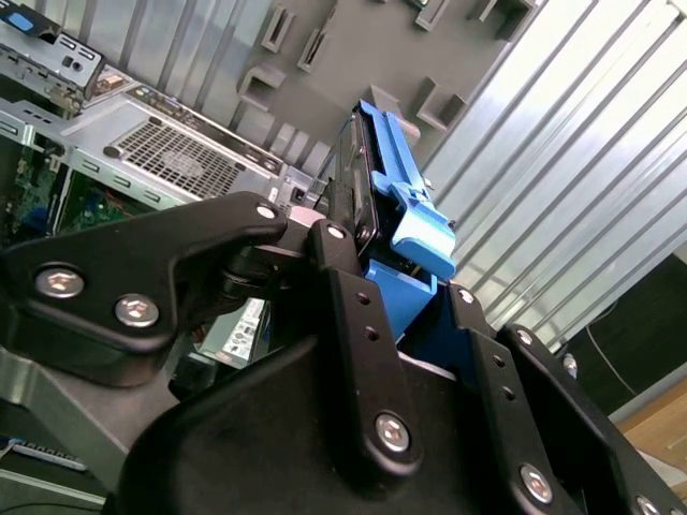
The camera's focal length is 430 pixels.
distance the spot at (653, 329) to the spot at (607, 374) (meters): 0.407
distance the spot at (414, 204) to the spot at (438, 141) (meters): 0.341
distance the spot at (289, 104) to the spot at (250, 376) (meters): 0.400
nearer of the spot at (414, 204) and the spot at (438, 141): spot at (414, 204)
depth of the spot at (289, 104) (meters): 0.429
